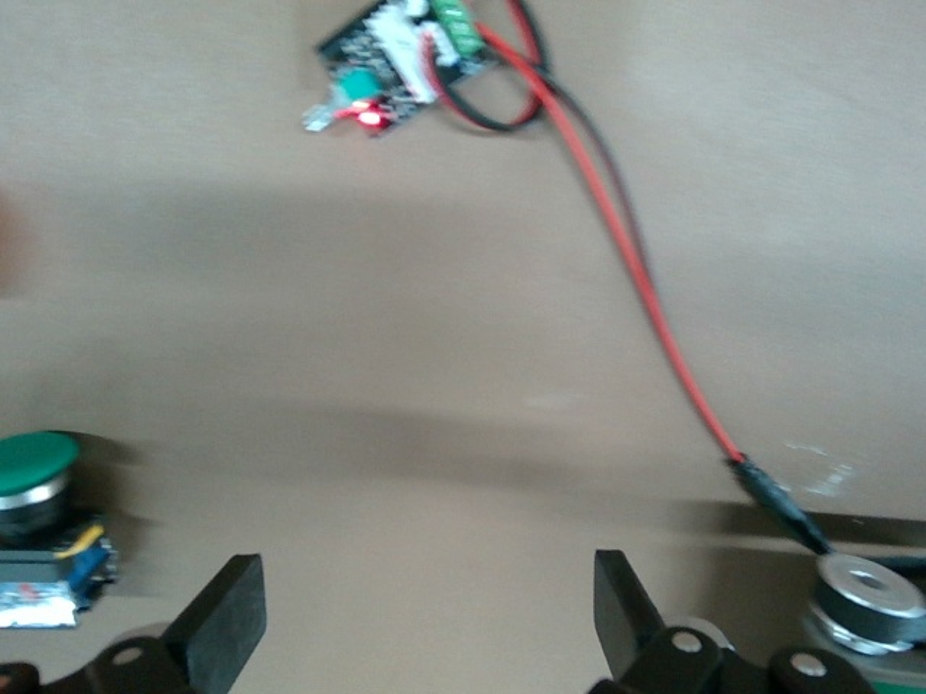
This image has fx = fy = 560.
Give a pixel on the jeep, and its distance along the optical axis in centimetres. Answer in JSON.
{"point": null, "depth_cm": null}
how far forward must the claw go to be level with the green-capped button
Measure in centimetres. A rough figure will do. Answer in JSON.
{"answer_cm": 6}
